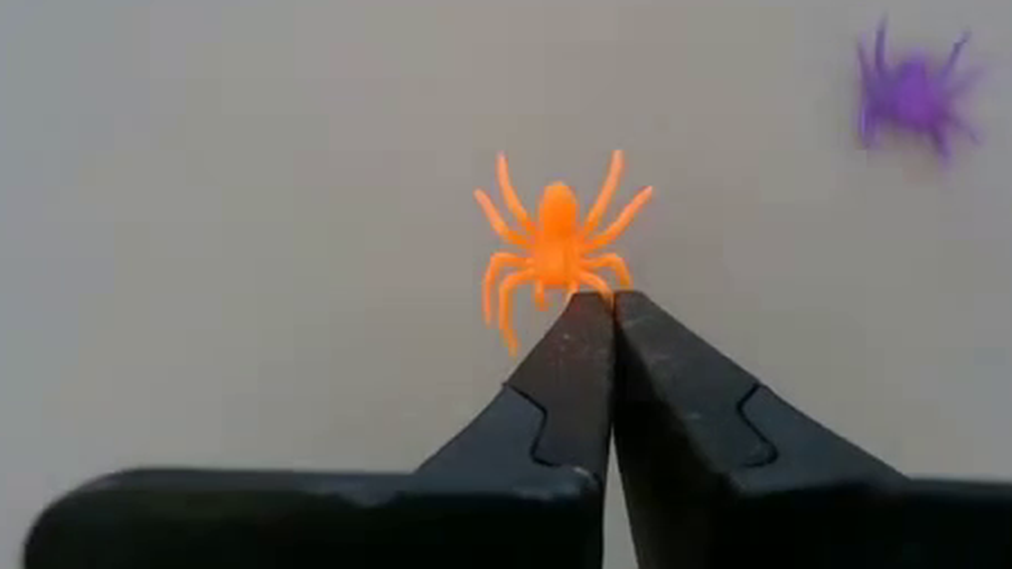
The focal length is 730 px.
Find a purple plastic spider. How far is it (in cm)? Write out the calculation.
Position in the image: (914, 90)
Opposite edges: (860, 90), (966, 90)
Size in pixels = 966 - 860 = 106 px
True size ≈ 2.2 cm
Depth = focal length * true size / size in pixels = 730 * 2.2 / 106 = 15.2 cm
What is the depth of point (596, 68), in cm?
15.6
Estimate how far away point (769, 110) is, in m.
0.15
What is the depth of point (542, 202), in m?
0.15
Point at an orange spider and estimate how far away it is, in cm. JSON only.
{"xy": [556, 240], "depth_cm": 14.4}
